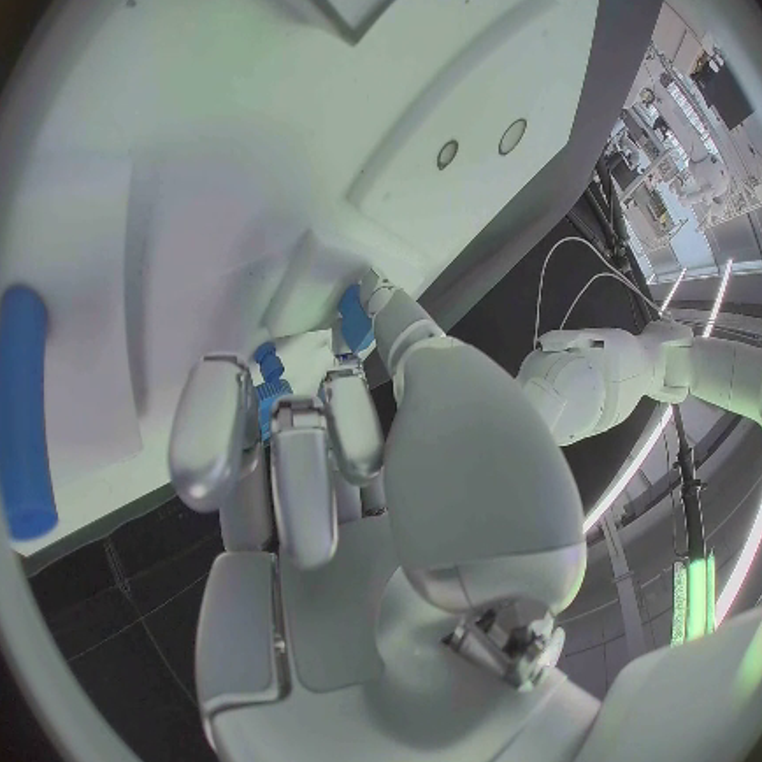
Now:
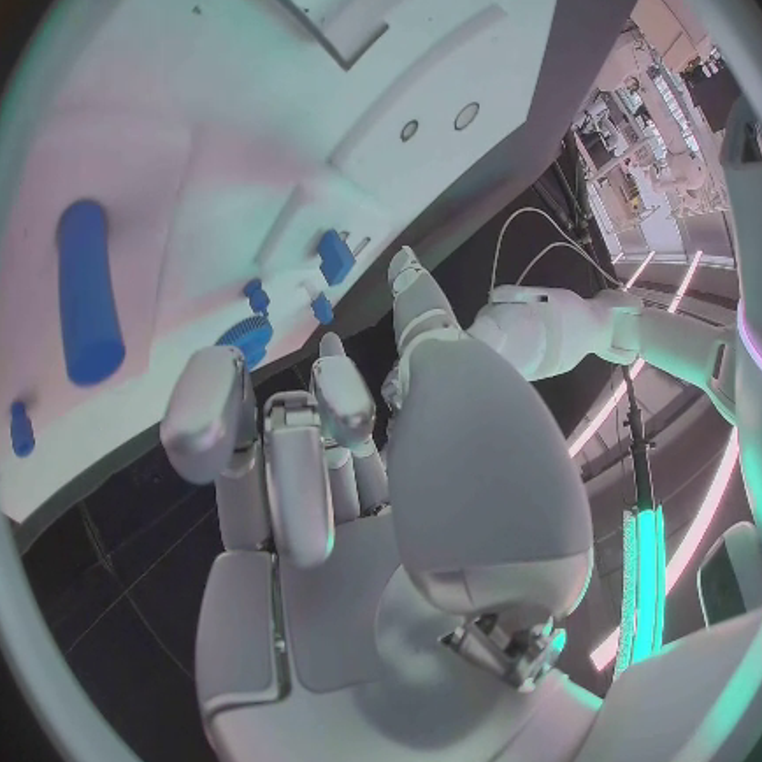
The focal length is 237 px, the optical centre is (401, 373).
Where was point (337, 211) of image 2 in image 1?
[361, 260]
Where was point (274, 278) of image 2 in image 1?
[289, 341]
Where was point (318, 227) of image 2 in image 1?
[338, 280]
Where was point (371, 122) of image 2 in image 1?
[398, 142]
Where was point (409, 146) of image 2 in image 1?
[447, 176]
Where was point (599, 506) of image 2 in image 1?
[642, 549]
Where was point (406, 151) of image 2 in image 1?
[443, 183]
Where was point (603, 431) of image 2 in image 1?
[646, 467]
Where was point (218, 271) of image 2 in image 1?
[217, 337]
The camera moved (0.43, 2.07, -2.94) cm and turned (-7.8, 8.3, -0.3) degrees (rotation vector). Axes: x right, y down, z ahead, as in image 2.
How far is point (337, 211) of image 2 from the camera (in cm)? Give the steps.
In image 1: (361, 260)
Lens distortion: too large to triangulate
Depth ~ 14.0 cm
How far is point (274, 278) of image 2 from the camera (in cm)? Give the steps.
In image 1: (289, 341)
Lens distortion: too large to triangulate
Depth ~ 15.7 cm
